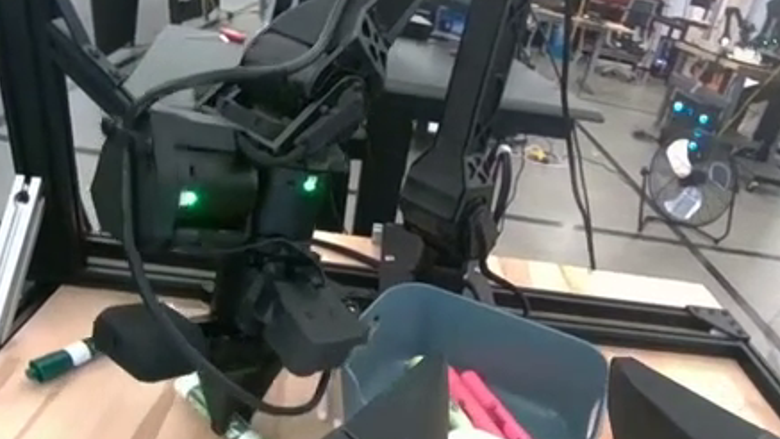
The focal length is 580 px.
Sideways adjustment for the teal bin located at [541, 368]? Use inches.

right: 1.8 in

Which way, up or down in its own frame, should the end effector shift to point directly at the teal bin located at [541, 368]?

down

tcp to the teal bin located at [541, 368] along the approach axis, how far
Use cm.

36.0 cm

